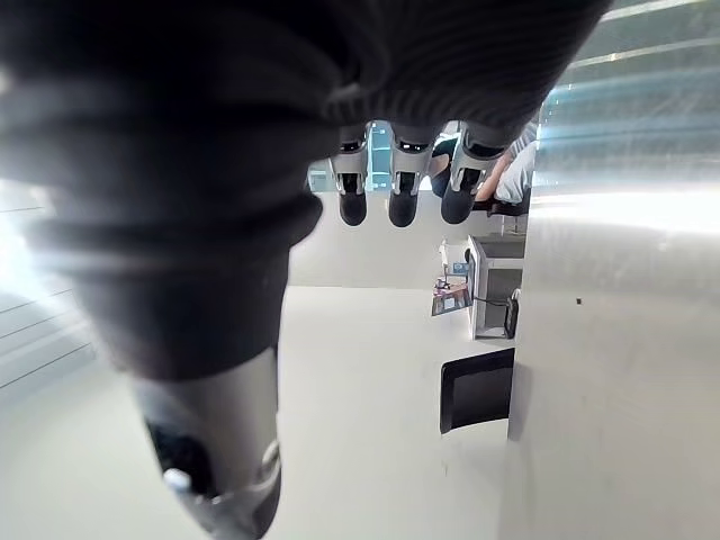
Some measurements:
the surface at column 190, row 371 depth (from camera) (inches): 3
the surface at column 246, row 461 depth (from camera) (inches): 3
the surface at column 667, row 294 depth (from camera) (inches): 5
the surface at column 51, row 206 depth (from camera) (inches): 2
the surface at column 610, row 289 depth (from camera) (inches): 7
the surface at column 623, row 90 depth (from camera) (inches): 7
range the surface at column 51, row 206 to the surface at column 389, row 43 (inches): 3
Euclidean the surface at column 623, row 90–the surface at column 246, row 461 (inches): 9
